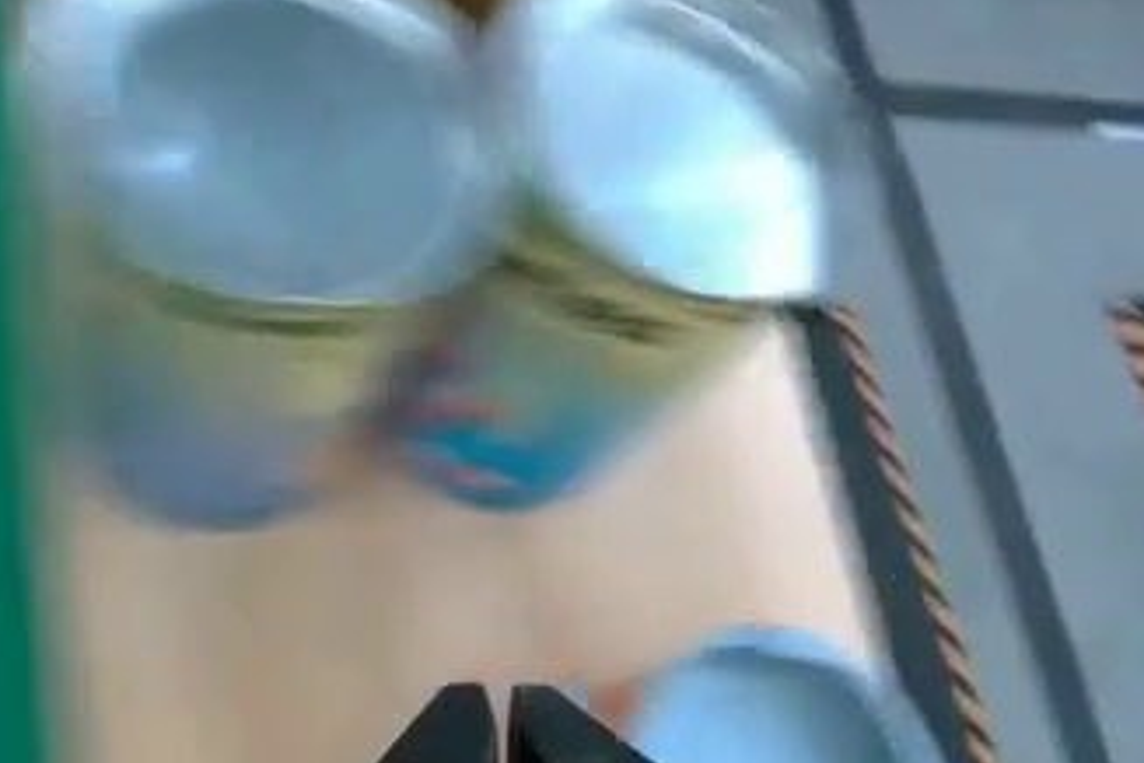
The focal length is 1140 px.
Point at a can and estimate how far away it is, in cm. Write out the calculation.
Position in the image: (666, 106)
Opposite edges: (510, 221), (813, 293)
Span in pixels = √((813 - 510)² + (293 - 221)²) = 311 px
Physical span ≈ 5.2 cm
Depth = focal length × physical span / span in pixels = 1140 × 5.2 / 311 = 19.1 cm
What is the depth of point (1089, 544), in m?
1.61
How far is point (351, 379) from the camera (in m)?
0.19
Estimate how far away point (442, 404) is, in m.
0.23
